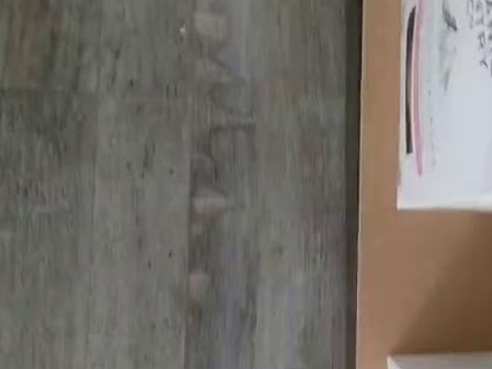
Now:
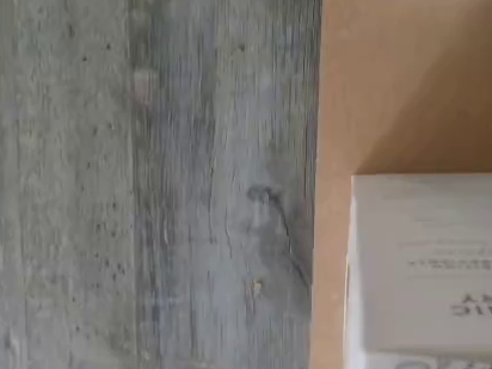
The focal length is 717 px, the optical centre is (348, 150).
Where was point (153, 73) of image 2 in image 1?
[206, 275]
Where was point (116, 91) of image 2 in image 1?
[174, 291]
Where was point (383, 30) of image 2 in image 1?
[407, 237]
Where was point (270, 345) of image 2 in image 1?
out of view
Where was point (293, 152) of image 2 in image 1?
[322, 339]
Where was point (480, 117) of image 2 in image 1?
[485, 305]
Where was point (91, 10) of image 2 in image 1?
[158, 224]
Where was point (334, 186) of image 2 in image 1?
[372, 367]
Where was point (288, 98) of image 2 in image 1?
[318, 292]
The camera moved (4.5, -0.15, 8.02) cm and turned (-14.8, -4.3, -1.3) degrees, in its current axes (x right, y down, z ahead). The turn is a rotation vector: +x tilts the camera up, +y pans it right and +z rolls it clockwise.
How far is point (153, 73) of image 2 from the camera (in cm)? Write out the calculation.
Match in image 1: (206, 275)
Lens distortion: small
Corrected for the turn = (206, 275) rotated by (14.8, 4.3, 1.3) degrees = (262, 85)
Shift in x = 262 − 153 = 109 px
Pixels from centre = 262 − 348 = -86 px
Depth = (focal length × move right − pixels from centre × move ahead) ÷ shift = (717 × 4.5 − (-86) × 8.02) ÷ 109 = (3226.5 − (-689.72)) ÷ 109 = 3916.22 ÷ 109 = 35.9 cm
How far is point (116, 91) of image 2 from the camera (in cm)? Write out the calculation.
Match in image 1: (174, 291)
Lens distortion: small
Corrected for the turn = (174, 291) rotated by (14.8, 4.3, 1.3) degrees = (232, 100)
Shift in x = 232 − 116 = 116 px
Pixels from centre = 232 − 348 = -116 px
Depth = (focal length × move right − pixels from centre × move ahead) ÷ shift = (717 × 4.5 − (-116) × 8.02) ÷ 116 = (3226.5 − (-930.32)) ÷ 116 = 4156.82 ÷ 116 = 35.8 cm
